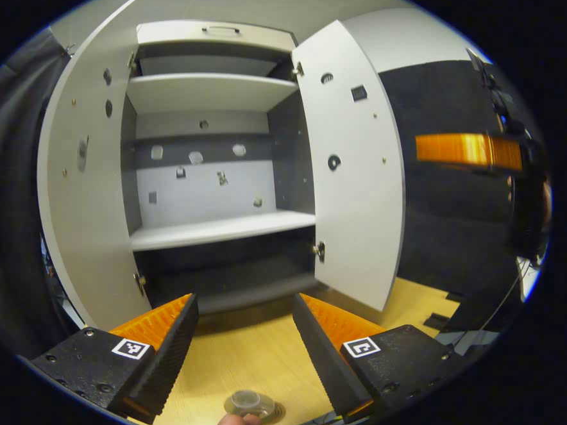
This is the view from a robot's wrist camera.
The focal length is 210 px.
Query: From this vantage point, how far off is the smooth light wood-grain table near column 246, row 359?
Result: Roughly 36.8 cm.
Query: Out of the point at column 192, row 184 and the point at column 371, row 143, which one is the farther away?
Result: The farther one is the point at column 192, row 184.
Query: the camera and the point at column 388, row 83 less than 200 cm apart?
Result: Yep
